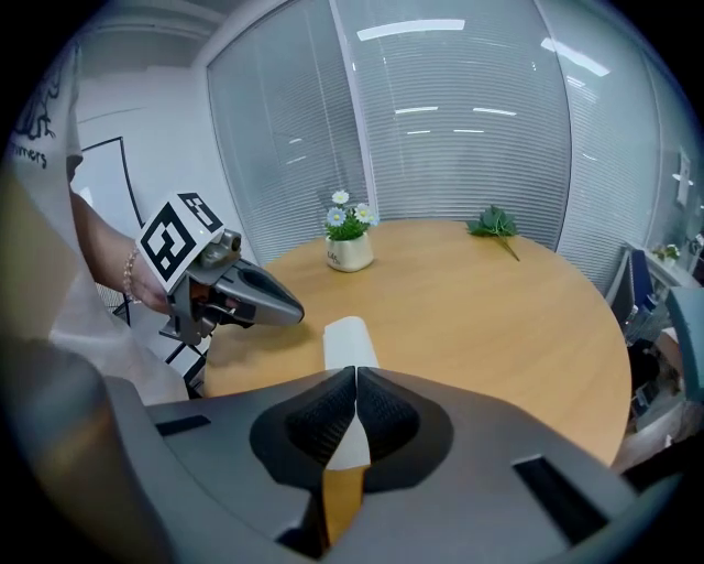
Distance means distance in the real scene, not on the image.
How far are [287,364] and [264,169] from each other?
125.0 centimetres

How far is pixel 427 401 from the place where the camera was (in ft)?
0.197

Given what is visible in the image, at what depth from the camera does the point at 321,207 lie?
96.7 centimetres

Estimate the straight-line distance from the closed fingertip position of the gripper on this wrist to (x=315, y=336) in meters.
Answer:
0.156

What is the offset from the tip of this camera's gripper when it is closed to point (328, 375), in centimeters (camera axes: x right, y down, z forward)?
(-0.9, 0.6, -1.0)

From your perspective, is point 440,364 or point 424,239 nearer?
point 440,364

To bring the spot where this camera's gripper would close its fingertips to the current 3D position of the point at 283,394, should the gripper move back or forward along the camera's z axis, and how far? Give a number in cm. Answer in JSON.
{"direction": "back", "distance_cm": 4.3}

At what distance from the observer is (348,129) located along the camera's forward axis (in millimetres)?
683

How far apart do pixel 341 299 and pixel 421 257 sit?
0.817ft

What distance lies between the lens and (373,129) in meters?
0.650

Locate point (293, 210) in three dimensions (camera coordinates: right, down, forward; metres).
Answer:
(-0.409, -0.484, 1.039)

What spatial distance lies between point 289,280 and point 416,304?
0.321 metres

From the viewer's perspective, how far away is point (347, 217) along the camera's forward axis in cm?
31.6

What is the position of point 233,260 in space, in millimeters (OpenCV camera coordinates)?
(-151, -28, 183)

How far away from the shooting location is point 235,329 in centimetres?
28.6

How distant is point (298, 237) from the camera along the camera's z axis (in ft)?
3.728

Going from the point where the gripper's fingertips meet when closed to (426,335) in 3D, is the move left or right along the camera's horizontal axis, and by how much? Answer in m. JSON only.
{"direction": "right", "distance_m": 0.110}

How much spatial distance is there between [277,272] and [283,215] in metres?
0.783

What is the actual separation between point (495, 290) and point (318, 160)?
3.348 feet

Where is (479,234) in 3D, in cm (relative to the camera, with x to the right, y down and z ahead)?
(45.6, -17.5, 50.6)

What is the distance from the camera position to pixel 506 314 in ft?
0.689

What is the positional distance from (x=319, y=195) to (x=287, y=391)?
1.052 meters

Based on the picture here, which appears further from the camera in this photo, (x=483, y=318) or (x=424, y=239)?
(x=424, y=239)

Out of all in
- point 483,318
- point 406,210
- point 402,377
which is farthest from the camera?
point 406,210

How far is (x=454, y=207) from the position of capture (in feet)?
2.373

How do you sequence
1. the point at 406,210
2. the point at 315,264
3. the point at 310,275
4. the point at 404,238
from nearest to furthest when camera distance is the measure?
the point at 310,275
the point at 315,264
the point at 404,238
the point at 406,210

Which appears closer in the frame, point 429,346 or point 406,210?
point 429,346
